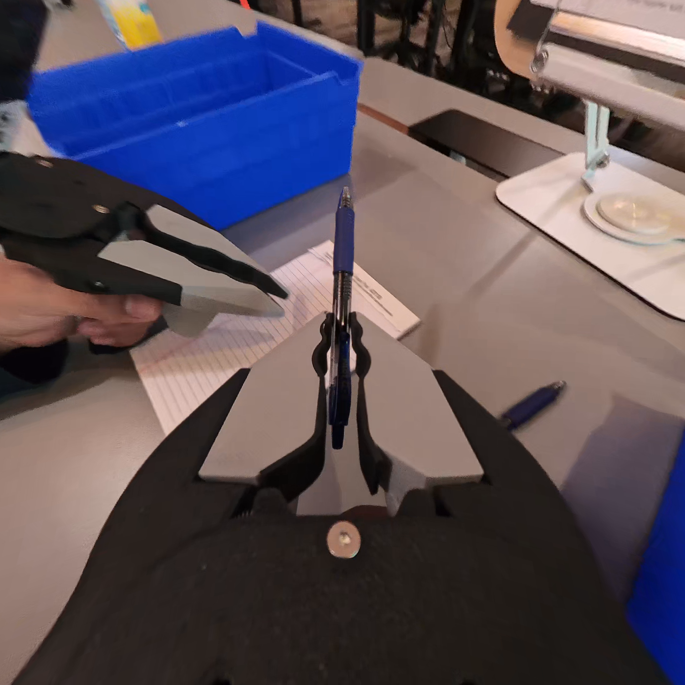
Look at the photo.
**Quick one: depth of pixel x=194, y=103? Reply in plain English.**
The depth of pixel x=194, y=103 is 374 mm.

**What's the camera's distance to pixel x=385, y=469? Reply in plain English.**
Pixel x=385, y=469 has a depth from the camera of 69 mm.

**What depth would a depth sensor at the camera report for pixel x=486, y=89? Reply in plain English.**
Pixel x=486, y=89 lies at roughly 2002 mm from the camera.

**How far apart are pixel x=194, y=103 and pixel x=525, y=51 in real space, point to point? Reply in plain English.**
In the real scene, pixel x=194, y=103 and pixel x=525, y=51 are separated by 376 mm, point to point.

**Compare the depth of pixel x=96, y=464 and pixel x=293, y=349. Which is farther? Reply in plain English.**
Looking at pixel x=96, y=464 and pixel x=293, y=349, the one further back is pixel x=96, y=464.

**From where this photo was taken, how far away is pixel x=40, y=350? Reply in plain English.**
From where the picture was taken, pixel x=40, y=350 is about 230 mm away.

